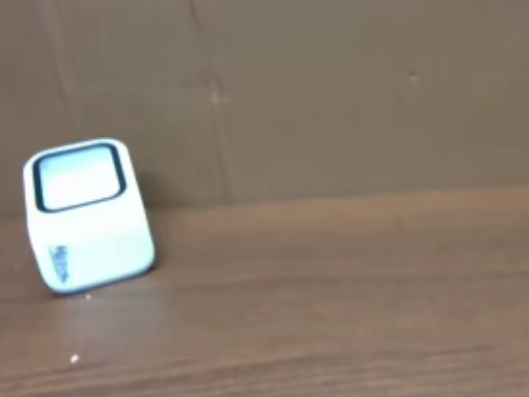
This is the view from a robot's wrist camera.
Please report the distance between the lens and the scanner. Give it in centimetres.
50.1

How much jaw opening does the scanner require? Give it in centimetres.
8.9

